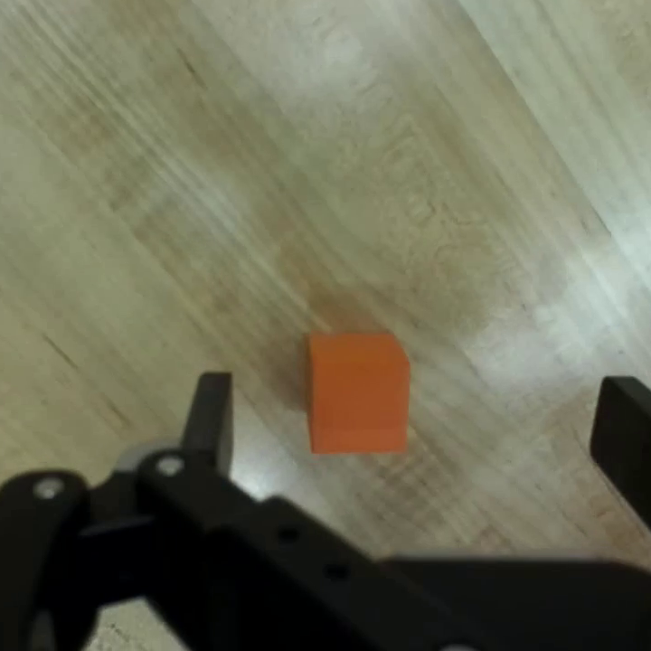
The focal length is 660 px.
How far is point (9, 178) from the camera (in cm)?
18.0
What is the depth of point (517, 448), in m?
0.21
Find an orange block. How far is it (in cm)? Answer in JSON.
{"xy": [359, 363], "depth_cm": 16.9}
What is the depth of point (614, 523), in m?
0.22
